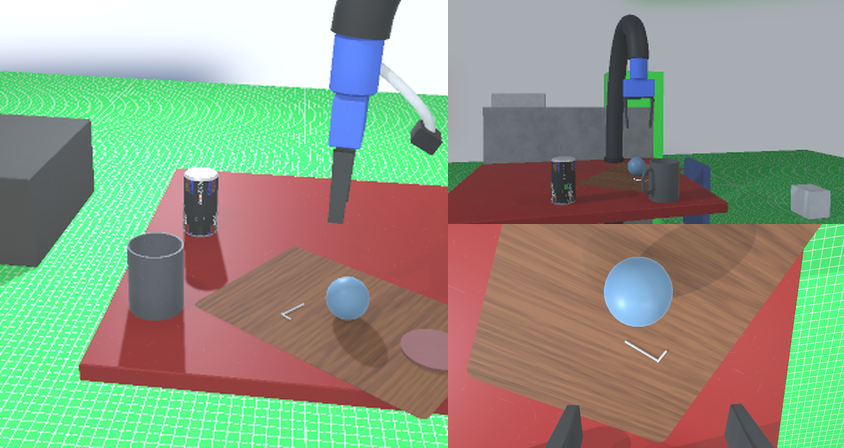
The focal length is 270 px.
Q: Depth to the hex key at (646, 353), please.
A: About 32.4 centimetres
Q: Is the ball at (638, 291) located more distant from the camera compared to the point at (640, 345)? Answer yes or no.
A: No
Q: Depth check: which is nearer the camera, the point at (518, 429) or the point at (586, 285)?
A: The point at (586, 285)
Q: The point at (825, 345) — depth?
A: About 116.9 centimetres
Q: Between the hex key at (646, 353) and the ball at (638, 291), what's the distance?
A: About 11.4 centimetres
